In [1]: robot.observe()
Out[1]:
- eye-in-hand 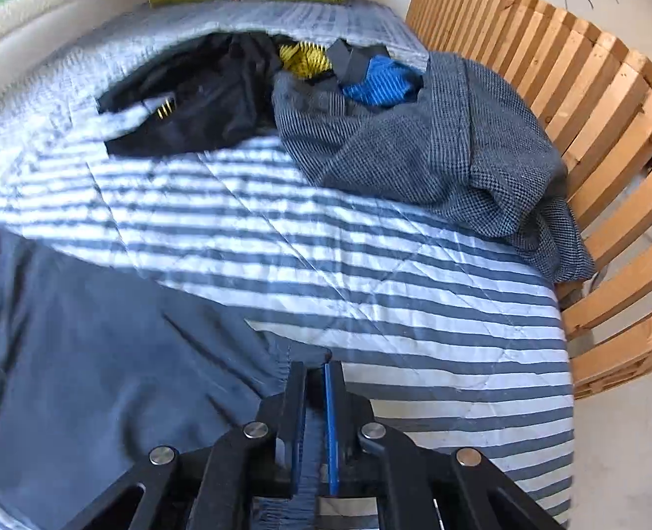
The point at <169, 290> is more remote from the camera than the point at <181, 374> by 36 millimetres.
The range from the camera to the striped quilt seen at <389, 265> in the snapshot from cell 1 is 240 millimetres.
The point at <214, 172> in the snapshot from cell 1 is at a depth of 266 millimetres.
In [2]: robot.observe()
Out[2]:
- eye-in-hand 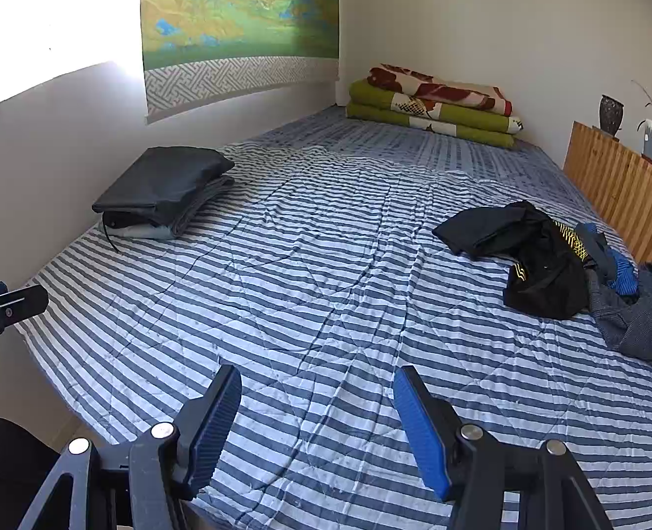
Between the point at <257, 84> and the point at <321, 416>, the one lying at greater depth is the point at <257, 84>.
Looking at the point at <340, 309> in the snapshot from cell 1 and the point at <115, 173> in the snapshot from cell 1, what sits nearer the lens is the point at <340, 309> in the snapshot from cell 1.
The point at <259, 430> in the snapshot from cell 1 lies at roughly 68 millimetres from the camera.
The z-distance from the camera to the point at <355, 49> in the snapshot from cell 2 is 1706 millimetres.
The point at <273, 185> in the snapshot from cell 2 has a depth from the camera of 718 millimetres.
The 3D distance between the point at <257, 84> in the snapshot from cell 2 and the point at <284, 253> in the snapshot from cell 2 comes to 975 millimetres.
